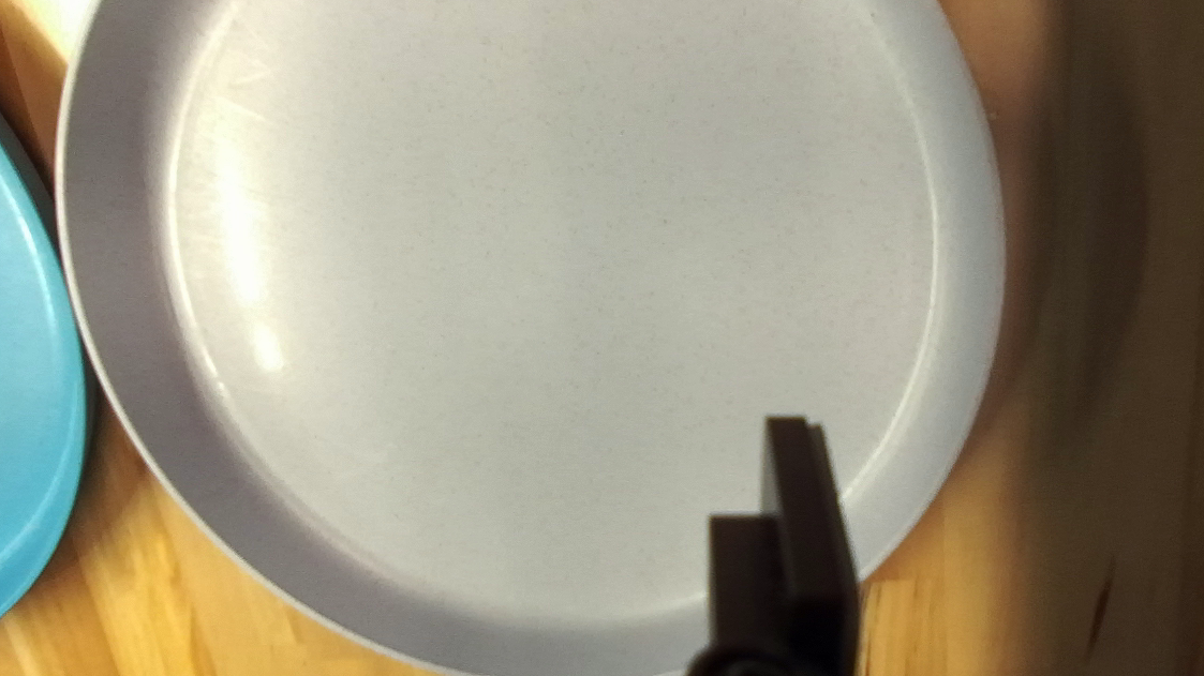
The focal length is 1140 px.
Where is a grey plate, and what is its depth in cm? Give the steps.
Pixel: (539, 273)
Endpoints: (76, 299), (1001, 299)
Span in pixels = 1001 - 76 = 925 px
Actual span ≈ 25.0 cm
Depth = focal length · actual span / span in pixels = 1140 · 25.0 / 925 = 30.8 cm
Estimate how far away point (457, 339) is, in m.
0.331
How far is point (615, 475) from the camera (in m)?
0.344
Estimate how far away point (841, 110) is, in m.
0.296
